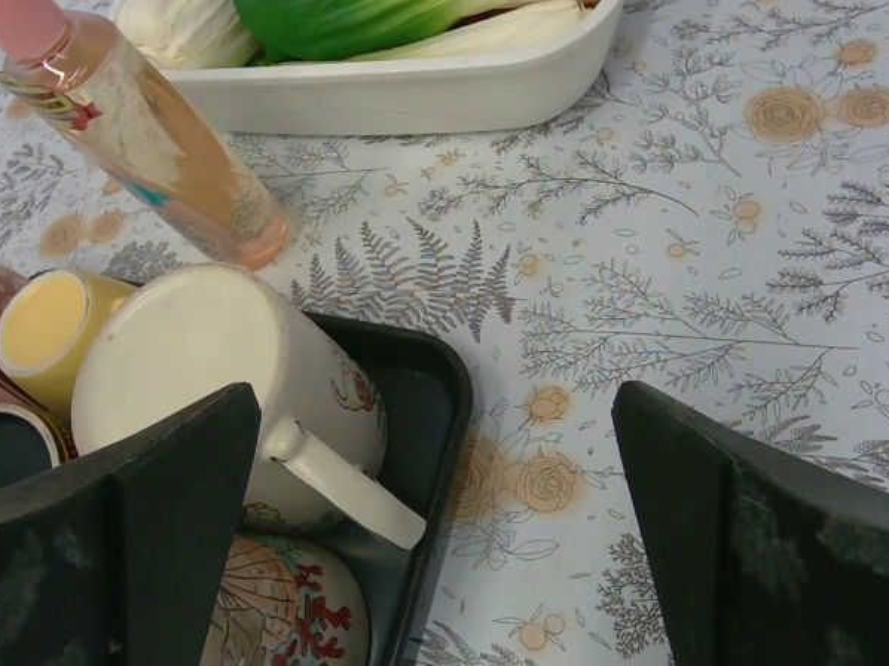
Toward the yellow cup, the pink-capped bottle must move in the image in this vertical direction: down.
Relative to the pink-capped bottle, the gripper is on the right.
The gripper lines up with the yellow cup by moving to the left.
